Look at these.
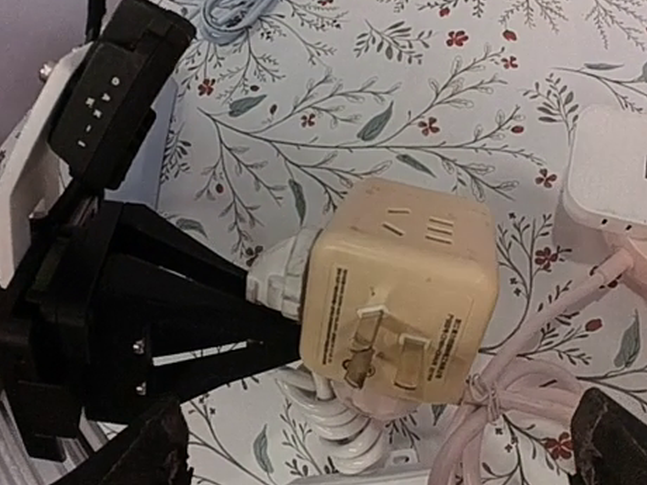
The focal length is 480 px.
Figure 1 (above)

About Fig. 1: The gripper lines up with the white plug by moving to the right.
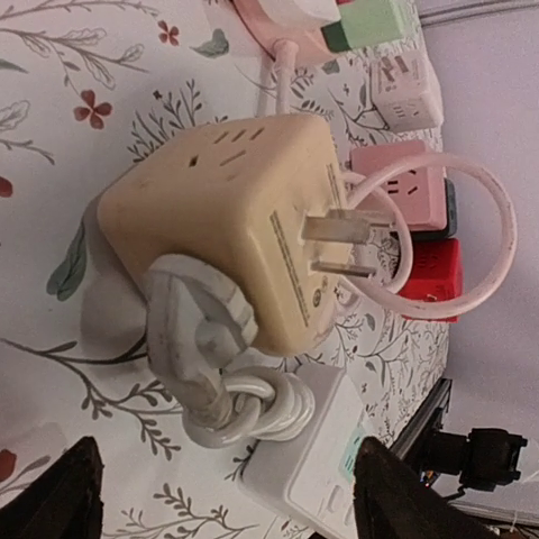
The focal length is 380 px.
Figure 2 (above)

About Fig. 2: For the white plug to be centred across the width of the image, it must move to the left.
